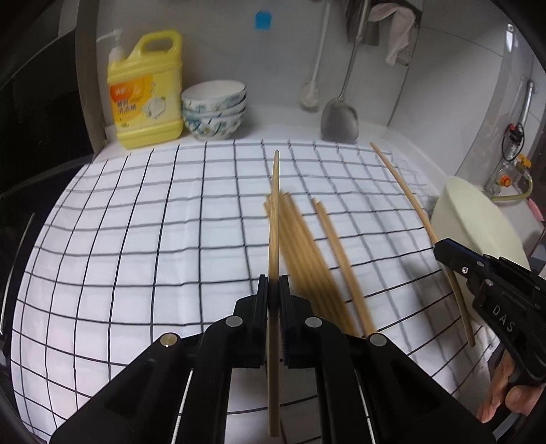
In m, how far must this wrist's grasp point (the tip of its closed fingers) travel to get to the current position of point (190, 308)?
0.085

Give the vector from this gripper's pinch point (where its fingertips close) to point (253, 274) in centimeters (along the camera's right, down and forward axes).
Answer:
(-1.8, 0.9, 6.4)

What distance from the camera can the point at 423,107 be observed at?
367 millimetres

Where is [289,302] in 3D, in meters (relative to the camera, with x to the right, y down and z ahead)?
(0.007, 0.033, 0.089)

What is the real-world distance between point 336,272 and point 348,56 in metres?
0.463

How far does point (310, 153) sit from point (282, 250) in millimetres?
204

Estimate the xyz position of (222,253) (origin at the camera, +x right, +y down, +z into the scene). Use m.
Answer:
(-0.051, 0.025, 0.204)

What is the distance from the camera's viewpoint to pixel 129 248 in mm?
188

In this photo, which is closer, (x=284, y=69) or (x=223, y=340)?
(x=223, y=340)

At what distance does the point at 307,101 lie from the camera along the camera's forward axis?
40.4 centimetres

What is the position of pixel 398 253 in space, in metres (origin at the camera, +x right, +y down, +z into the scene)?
(0.163, 0.033, 0.236)

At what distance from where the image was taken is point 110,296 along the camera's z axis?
0.491 feet

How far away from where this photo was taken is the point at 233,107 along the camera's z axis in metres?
0.297

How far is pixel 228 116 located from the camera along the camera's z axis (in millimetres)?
304

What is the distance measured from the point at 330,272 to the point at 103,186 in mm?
336

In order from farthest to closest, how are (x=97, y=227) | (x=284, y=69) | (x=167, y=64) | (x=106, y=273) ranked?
(x=284, y=69) > (x=167, y=64) > (x=97, y=227) > (x=106, y=273)

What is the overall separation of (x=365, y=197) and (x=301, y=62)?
0.317m

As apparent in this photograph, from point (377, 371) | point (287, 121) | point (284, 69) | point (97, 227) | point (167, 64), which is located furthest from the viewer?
point (287, 121)

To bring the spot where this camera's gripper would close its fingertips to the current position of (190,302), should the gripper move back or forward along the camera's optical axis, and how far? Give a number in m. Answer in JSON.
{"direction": "forward", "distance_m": 0.034}

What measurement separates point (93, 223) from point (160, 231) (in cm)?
10.8

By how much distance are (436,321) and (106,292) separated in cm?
36.0

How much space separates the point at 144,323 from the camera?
0.469ft

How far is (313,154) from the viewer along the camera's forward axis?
34.1 cm

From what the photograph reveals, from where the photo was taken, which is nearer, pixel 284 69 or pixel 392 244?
pixel 392 244

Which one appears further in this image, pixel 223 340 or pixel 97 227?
pixel 97 227

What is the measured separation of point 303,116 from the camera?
1.436ft

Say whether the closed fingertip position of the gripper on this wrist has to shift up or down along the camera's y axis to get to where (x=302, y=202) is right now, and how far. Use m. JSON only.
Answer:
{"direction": "up", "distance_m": 0.068}
